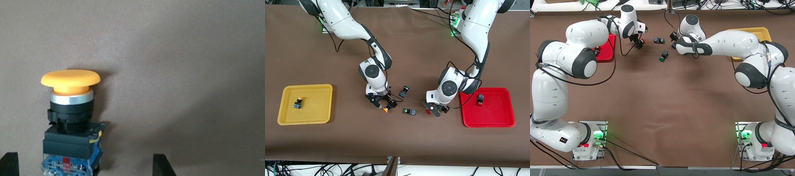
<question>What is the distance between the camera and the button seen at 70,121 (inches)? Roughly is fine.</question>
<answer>Roughly 6 inches from the viewpoint.</answer>
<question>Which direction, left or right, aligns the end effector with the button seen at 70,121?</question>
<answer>The answer is left.</answer>
